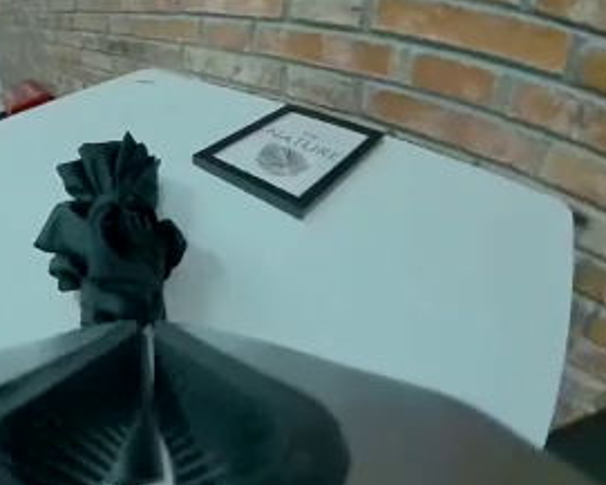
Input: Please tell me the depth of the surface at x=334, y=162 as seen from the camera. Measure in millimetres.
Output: 396 millimetres.
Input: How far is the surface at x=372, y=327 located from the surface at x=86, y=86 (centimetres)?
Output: They're about 107 centimetres apart.
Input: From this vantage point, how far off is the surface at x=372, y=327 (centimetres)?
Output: That's 27 centimetres.
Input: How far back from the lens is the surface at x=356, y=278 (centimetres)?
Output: It's 30 centimetres away.
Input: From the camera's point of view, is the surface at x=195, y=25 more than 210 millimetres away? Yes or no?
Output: yes
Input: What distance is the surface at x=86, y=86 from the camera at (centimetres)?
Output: 84 centimetres, roughly.
